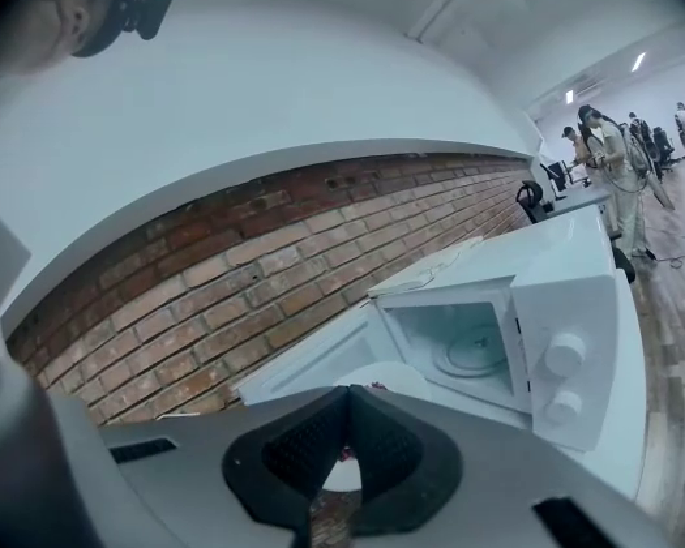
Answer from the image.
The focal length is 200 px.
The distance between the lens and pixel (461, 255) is 14.7 inches.
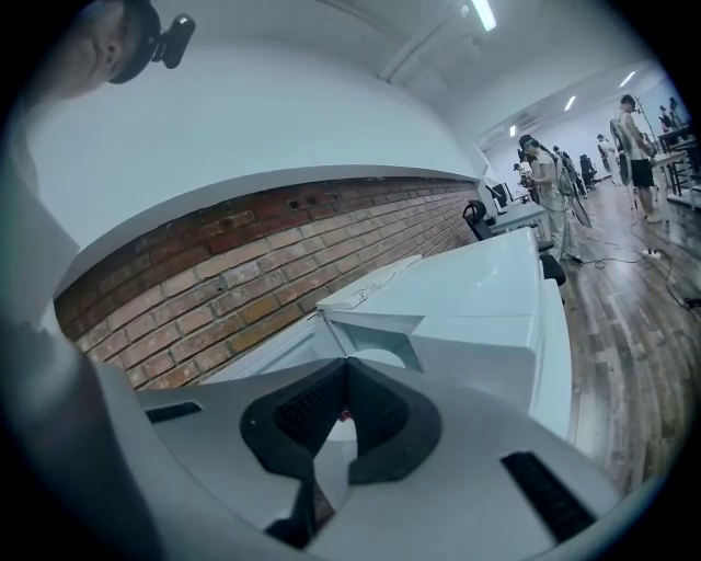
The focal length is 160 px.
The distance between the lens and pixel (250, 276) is 18.5 inches.
